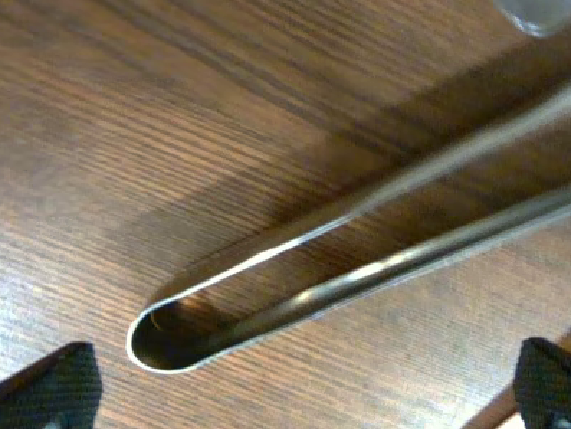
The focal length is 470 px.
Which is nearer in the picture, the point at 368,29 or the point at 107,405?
the point at 368,29

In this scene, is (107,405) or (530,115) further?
(107,405)

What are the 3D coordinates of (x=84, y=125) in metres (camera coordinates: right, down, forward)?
(-0.058, -0.026, 0.138)

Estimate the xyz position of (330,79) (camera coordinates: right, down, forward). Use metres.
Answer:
(0.013, -0.039, 0.133)

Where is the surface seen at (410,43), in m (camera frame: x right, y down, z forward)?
(0.036, -0.049, 0.130)

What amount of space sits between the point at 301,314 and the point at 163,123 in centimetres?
6.9

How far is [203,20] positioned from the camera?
13.2 centimetres

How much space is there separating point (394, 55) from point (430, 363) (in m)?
0.095

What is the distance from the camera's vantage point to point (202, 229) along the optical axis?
141 millimetres

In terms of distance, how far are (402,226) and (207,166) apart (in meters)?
0.060

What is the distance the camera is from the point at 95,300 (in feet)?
0.480

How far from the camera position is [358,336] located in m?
0.145

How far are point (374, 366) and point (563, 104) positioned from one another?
97 millimetres

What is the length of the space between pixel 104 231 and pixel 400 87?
97 millimetres

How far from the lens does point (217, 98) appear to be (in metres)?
0.135

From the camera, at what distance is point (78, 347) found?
9.2 cm

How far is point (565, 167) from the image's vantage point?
0.133 m

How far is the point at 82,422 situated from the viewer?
3.65 inches

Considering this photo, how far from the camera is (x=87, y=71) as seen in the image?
13.5 cm

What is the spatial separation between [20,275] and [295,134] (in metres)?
0.093
